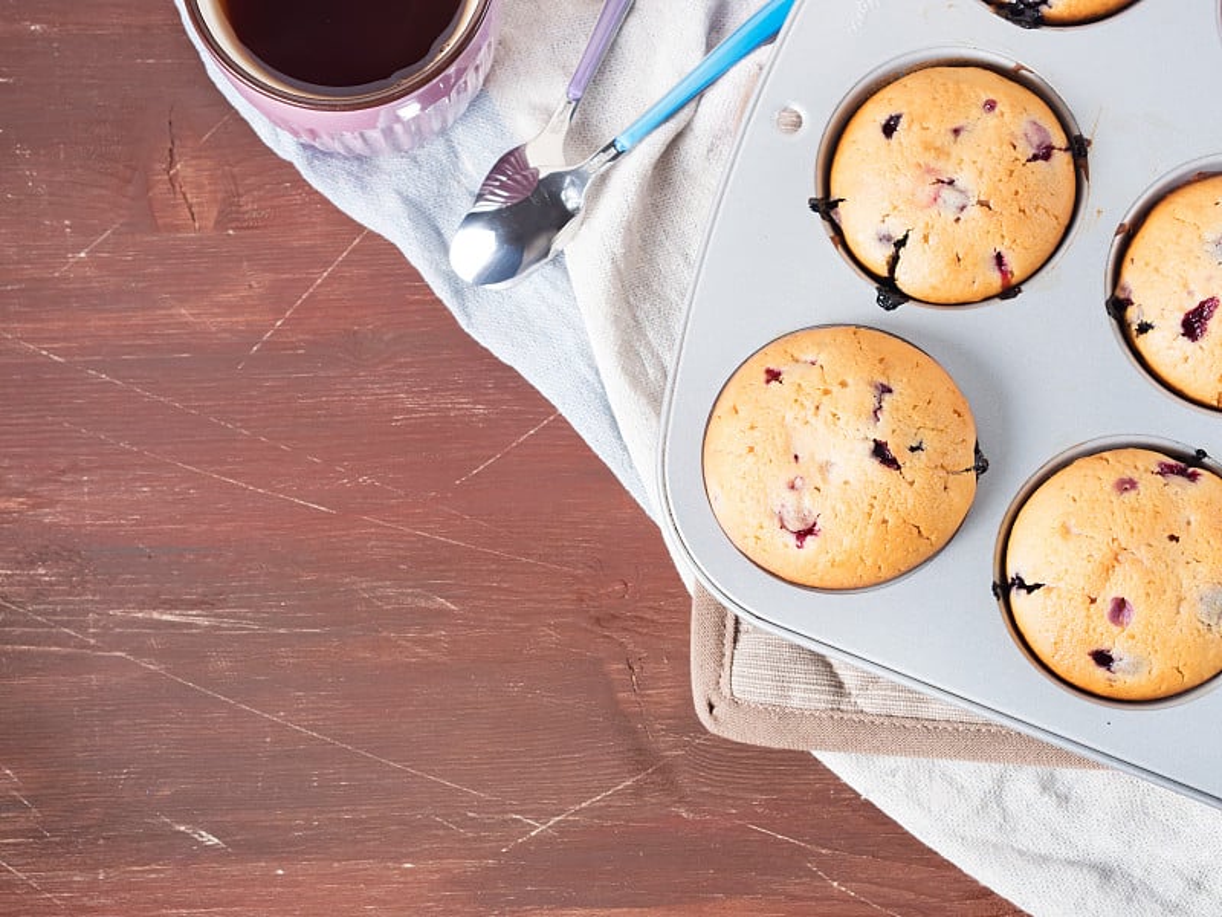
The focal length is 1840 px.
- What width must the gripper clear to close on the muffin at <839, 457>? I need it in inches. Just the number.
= 2.7
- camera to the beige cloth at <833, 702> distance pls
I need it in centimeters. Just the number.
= 51.7
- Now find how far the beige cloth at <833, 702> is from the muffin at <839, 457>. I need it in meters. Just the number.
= 0.089
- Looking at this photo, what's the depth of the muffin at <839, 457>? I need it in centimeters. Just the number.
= 46.1
